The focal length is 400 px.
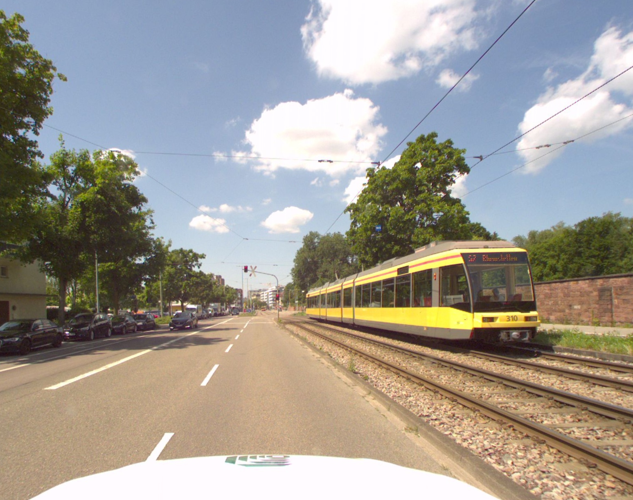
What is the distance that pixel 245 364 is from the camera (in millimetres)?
10306

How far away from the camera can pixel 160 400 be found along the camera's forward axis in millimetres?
5961

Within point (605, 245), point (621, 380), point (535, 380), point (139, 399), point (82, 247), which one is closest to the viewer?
point (139, 399)

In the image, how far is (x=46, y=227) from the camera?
22516 mm

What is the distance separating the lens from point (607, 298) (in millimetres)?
18425

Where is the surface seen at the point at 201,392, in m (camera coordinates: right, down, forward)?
(-2.08, 2.51, 6.64)

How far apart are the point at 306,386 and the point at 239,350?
717cm

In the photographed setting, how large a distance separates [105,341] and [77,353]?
249 inches

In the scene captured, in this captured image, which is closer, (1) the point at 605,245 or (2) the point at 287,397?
(2) the point at 287,397

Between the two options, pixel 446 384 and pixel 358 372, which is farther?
pixel 358 372

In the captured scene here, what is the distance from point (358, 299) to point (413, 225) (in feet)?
54.1

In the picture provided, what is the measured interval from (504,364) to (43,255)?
80.6 ft

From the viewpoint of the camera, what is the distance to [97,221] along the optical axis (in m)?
25.1

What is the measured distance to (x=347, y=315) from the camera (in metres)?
25.9

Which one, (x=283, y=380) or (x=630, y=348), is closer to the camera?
(x=283, y=380)

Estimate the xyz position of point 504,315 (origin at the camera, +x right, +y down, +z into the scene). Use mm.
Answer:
(4874, 1782, 11449)

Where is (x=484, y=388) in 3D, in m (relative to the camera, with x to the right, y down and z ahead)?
(3.05, 2.57, 7.73)

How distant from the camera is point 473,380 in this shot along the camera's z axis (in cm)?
854

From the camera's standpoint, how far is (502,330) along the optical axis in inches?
475

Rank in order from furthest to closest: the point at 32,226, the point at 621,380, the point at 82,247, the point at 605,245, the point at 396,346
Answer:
the point at 605,245, the point at 82,247, the point at 32,226, the point at 396,346, the point at 621,380

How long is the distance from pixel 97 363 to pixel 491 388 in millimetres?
10060

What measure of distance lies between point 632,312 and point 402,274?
8866mm

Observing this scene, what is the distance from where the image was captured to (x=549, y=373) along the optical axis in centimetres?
912
